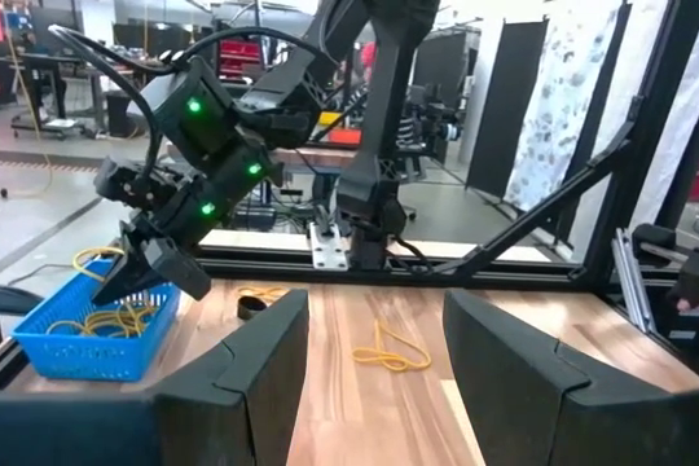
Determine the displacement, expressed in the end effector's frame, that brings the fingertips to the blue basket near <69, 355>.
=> 9.9 inches left / 6.6 inches down / 8.2 inches forward.
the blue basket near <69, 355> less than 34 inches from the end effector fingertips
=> Yep.
